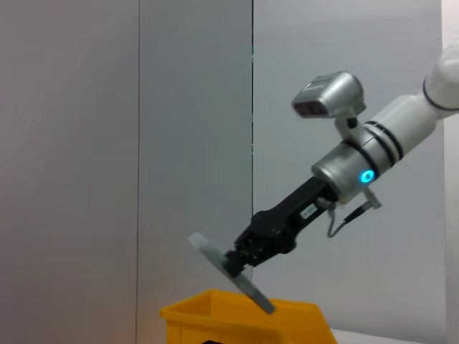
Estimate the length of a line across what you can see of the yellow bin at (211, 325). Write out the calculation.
Real size ~ 22.8 cm
Edge pixels: (162, 317), (323, 317)
Size in pixels = 323 - 162 = 161 px
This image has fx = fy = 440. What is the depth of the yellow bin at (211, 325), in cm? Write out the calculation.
Depth = focal length * real size / size in pixels = 440 * 22.8 / 161 = 62.3 cm
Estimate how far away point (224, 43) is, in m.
0.907
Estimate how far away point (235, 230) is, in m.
0.941
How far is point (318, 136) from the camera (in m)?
0.960
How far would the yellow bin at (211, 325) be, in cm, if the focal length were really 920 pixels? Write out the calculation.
Depth = focal length * real size / size in pixels = 920 * 22.8 / 161 = 130.3 cm
